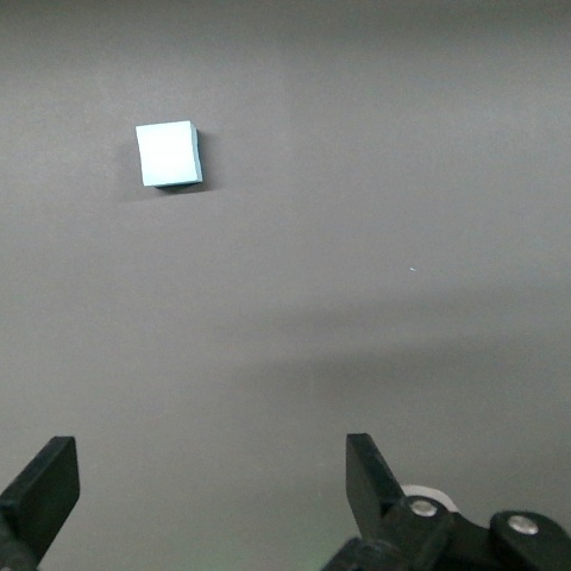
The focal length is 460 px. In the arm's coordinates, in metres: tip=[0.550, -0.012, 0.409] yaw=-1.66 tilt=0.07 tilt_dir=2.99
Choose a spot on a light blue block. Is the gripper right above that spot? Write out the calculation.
Light blue block: at (169, 151)
Going straight down, the gripper lands at: (235, 290)
Offset right in the picture ~ -0.066 m
Offset up in the picture ~ 0.159 m
Picture right, in the arm's axes = (cos(yaw), sin(yaw)) = (cos(-1.66), sin(-1.66)) = (-0.089, -0.996)
Picture up, in the arm's axes = (-sin(yaw), cos(yaw)) = (0.996, -0.089)
Move = offset right * picture right + offset up * picture up = -0.066 * (-0.089, -0.996) + 0.159 * (0.996, -0.089) = (0.164, 0.052) m
Goal = tip + move = (0.550, -0.012) + (0.164, 0.052) = (0.714, 0.040) m
Distance to move = sqrt(0.164**2 + 0.052**2) = 0.172 m
Lined up (within 0.02 m)? 0.172 >= 0.02, so no
